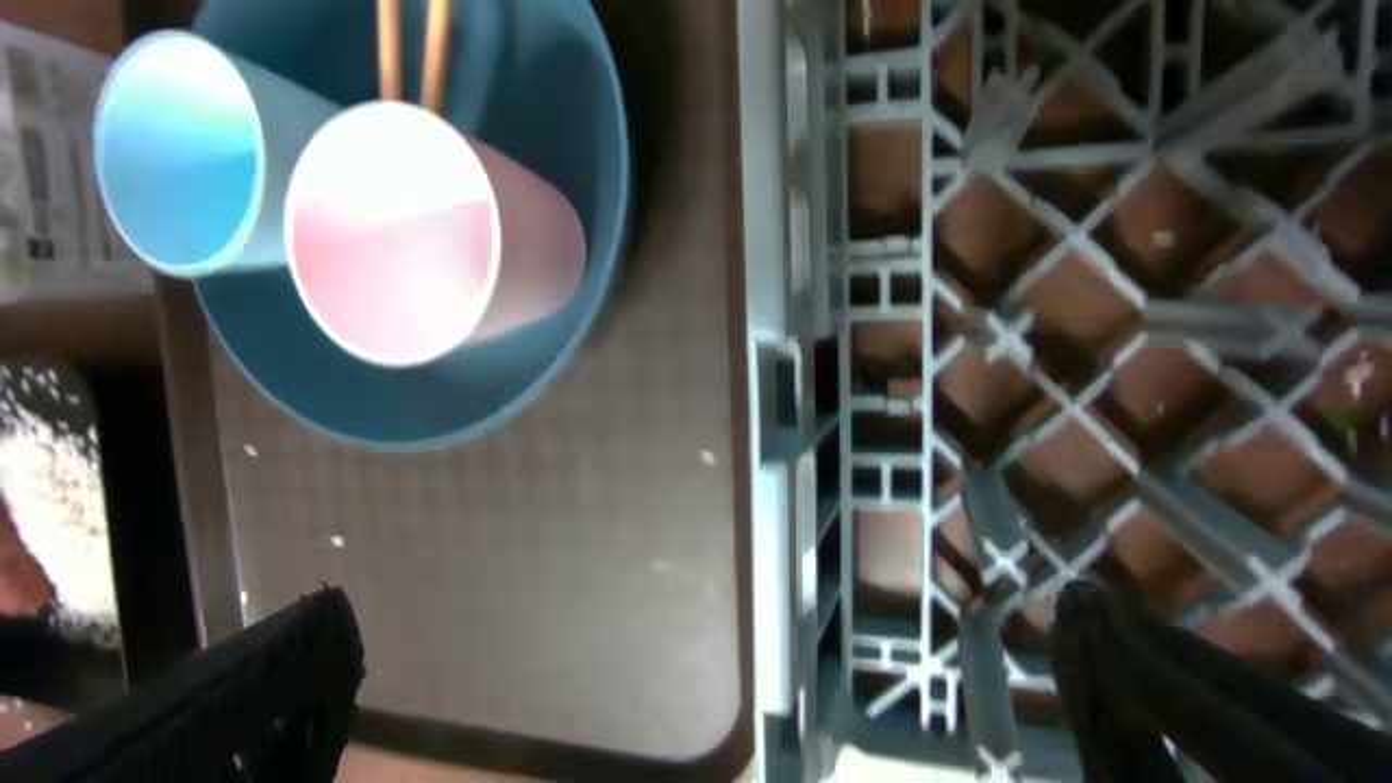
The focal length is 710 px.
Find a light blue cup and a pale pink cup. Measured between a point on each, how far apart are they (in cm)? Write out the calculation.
Light blue cup: at (205, 122), depth ≈ 25.4 cm
Pale pink cup: at (431, 231), depth ≈ 25.8 cm
Difference in the image plane ≈ 9.0 cm
Depth difference = 25.8 − 25.4 = 0.4 cm
Straight-line distance = √(difference in the image plane² + depth difference²) = √(9.0² + 0.4²) = 9.0 cm
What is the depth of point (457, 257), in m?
0.27
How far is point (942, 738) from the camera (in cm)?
25.0
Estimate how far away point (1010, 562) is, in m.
0.16
